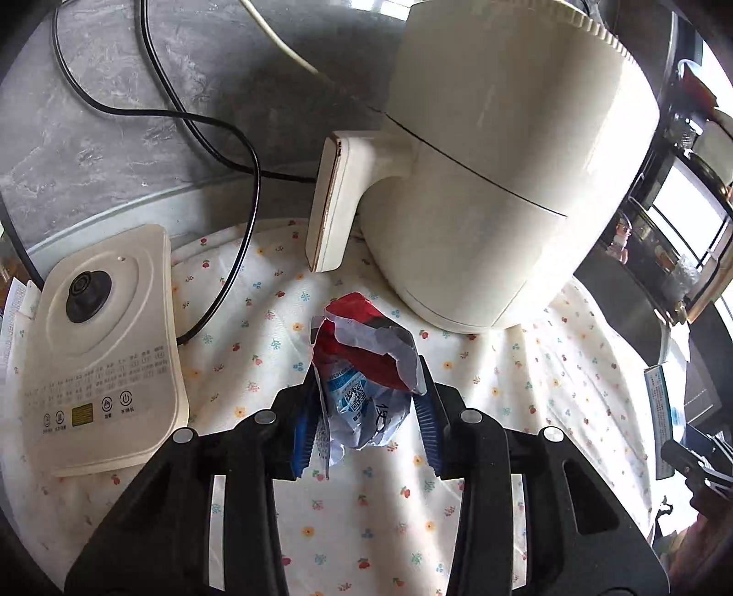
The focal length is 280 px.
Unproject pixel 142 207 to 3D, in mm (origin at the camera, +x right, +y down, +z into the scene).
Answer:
(-220, -86, 206)

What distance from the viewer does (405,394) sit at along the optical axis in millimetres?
97

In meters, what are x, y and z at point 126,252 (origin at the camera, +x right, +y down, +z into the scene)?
(-0.216, -0.037, 0.186)

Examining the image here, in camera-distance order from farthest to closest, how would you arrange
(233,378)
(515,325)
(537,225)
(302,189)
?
(302,189) > (515,325) > (233,378) > (537,225)

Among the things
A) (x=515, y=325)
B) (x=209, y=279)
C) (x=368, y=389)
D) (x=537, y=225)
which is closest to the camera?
(x=368, y=389)

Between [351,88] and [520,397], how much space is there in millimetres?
327

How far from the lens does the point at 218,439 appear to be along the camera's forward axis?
68 millimetres

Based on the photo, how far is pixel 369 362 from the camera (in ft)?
0.307

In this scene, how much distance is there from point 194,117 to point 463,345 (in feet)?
0.899

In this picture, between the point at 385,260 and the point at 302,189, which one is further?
the point at 302,189

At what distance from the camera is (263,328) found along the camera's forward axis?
0.189 metres

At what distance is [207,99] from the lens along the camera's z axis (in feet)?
0.578

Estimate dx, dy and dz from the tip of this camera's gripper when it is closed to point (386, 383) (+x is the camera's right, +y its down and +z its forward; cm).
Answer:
(0.7, -0.5, -4.0)

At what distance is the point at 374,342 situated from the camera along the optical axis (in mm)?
92

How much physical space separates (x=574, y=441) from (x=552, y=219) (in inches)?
7.31

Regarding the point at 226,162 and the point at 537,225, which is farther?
the point at 226,162

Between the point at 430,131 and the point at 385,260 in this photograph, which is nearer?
the point at 430,131

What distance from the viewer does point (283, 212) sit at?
275mm

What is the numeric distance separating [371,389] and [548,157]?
0.445ft

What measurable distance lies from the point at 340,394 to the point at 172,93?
0.258 m

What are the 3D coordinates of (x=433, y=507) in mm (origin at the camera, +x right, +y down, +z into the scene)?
(41, 128, 131)

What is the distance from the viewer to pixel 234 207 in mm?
264

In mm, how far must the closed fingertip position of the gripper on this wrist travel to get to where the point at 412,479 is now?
80

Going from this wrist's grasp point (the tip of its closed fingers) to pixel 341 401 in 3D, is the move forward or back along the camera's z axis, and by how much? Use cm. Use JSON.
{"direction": "back", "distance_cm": 3.8}

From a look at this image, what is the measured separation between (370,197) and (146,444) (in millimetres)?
242

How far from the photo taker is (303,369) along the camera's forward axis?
0.594 ft

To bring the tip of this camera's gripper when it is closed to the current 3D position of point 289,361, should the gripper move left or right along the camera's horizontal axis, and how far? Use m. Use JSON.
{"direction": "left", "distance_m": 0.050}
